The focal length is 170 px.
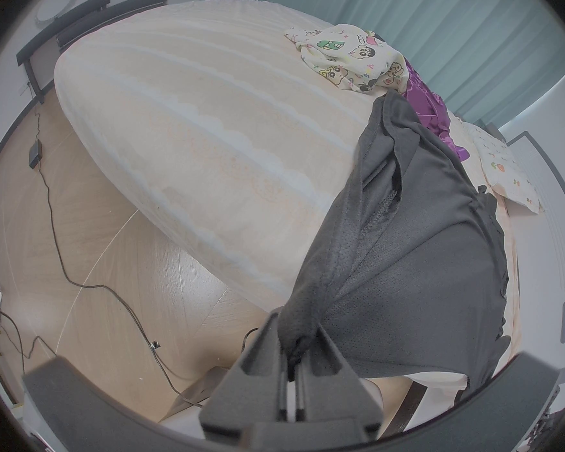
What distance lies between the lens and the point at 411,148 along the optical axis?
0.189 metres

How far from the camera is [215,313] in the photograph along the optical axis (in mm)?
441

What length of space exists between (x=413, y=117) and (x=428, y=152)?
0.240 feet

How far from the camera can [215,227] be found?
0.369 ft

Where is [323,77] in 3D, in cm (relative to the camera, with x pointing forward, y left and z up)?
(20.8, -6.3, 23.8)

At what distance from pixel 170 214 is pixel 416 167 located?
0.299 metres

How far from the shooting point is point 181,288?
1.447ft

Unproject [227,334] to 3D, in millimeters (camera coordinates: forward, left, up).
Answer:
(427, 162, -318)

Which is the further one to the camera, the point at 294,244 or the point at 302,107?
the point at 302,107

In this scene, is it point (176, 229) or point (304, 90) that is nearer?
point (176, 229)

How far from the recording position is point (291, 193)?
120 mm

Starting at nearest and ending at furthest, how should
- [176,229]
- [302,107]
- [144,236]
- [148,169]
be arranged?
1. [148,169]
2. [176,229]
3. [302,107]
4. [144,236]

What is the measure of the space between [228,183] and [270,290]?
8.4cm

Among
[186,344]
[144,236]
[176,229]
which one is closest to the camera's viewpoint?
[176,229]

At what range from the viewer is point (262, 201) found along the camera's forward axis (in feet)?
0.374

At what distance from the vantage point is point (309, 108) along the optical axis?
0.538 feet

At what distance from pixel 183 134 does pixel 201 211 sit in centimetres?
6.6

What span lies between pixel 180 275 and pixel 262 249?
1.559 ft

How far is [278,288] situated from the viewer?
0.119m

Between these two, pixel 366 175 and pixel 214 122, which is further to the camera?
pixel 366 175

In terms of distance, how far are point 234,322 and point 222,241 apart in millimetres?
441

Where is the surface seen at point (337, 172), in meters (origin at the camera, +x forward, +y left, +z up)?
(0.140, -0.049, 0.048)

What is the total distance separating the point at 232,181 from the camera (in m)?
0.112
